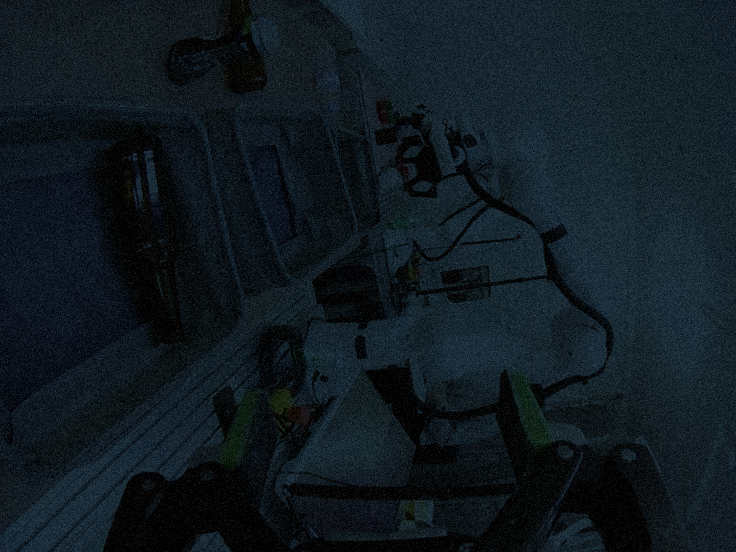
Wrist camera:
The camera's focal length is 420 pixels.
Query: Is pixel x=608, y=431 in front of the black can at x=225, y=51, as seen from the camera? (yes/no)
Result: no
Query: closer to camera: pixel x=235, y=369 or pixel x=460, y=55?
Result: pixel x=235, y=369
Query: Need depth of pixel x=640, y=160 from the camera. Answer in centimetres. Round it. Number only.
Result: 260
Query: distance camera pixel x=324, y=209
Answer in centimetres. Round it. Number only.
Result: 72
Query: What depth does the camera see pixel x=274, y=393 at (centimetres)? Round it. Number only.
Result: 79
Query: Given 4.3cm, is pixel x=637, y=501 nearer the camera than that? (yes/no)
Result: no
